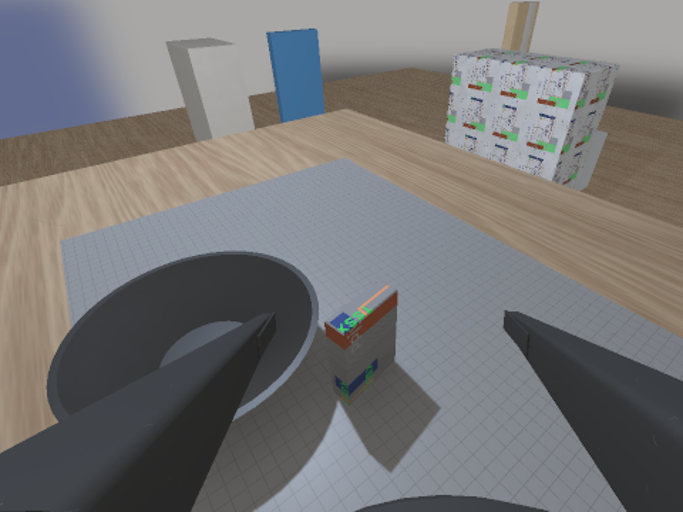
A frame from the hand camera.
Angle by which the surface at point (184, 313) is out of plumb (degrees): 50 deg
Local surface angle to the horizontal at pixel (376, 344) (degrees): 90 deg
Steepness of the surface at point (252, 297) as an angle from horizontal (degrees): 40 deg
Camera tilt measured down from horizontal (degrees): 37 deg
